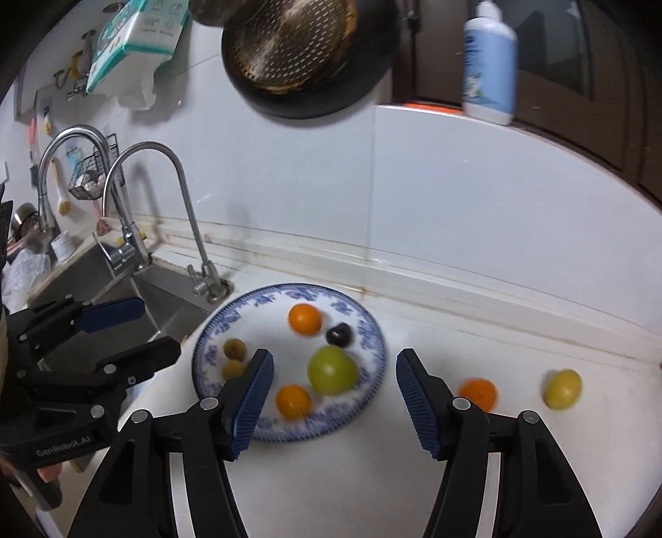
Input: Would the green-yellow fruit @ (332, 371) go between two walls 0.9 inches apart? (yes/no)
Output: no
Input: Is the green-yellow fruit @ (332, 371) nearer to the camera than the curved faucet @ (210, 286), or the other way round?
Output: the green-yellow fruit
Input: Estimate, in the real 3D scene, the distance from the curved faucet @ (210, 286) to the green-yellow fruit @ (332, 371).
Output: 248 millimeters
